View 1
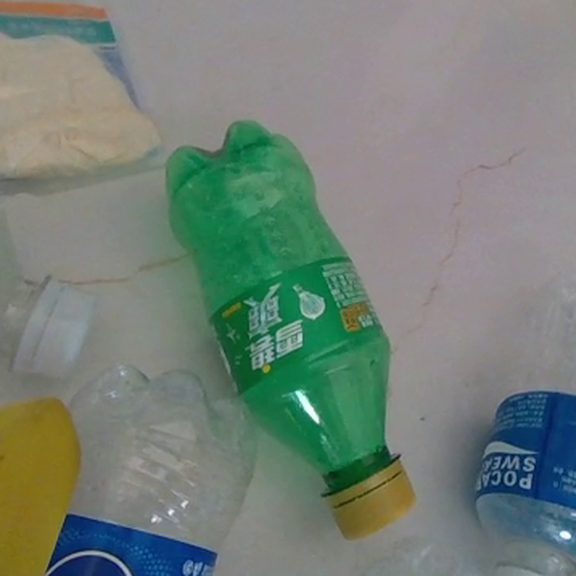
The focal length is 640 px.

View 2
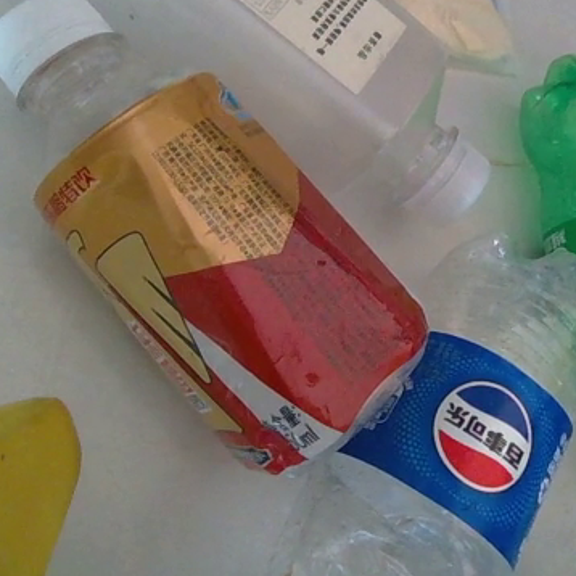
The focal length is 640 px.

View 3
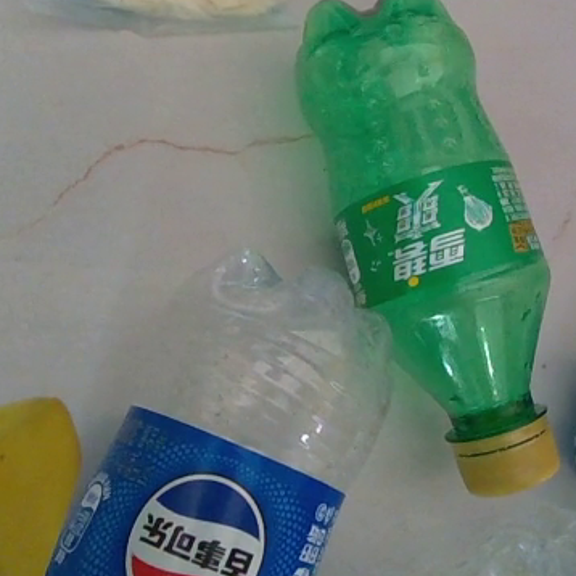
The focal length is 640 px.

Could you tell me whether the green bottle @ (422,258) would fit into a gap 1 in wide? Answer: nope
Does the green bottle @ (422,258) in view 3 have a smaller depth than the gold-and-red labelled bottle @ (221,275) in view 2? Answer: nope
